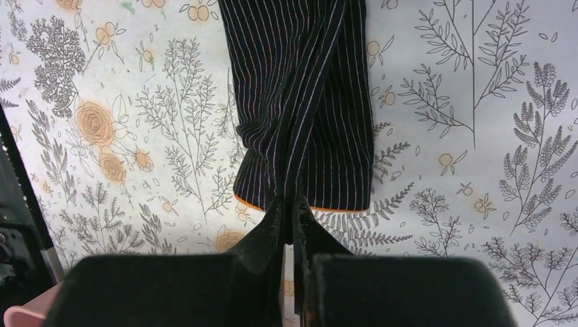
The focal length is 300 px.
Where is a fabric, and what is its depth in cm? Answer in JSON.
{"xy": [296, 39], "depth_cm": 19.1}
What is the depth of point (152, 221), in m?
0.286
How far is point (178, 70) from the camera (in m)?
0.225
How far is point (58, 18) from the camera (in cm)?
23.7
